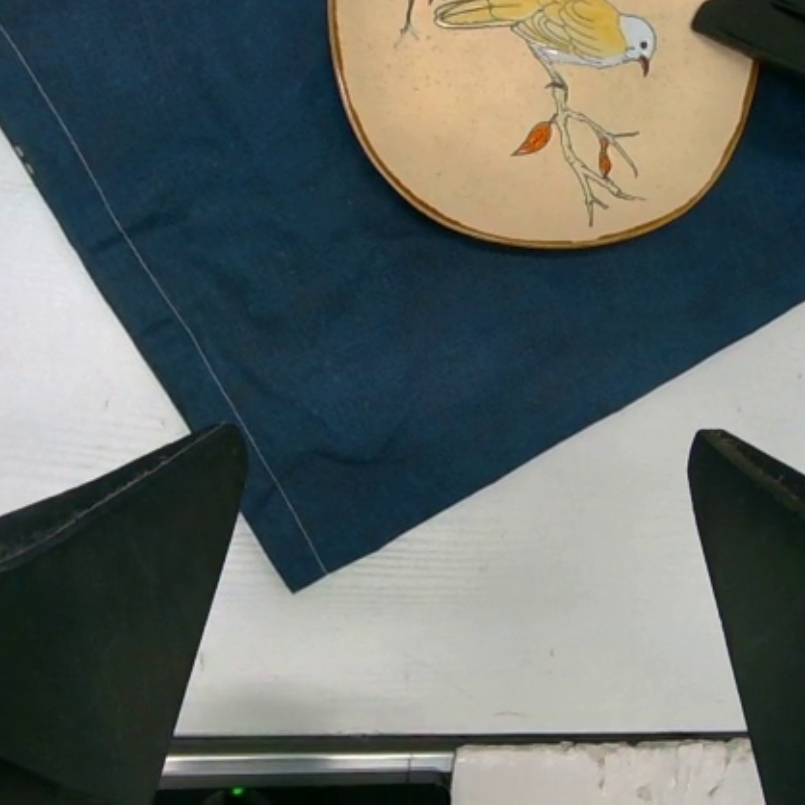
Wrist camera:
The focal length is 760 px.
Query: If you were moving the plate at (532, 45) instead, would you move it left or right, as the camera sees it, to put it dead centre?
Result: left
Query: To move the plate at (532, 45) farther from the middle of the picture, which way would it have to go, right or left?
Result: right
Query: Where should a robot be, left or right of the placemat at (270, 264), to pull it away from the side edge of the picture it's nearest?
Result: right
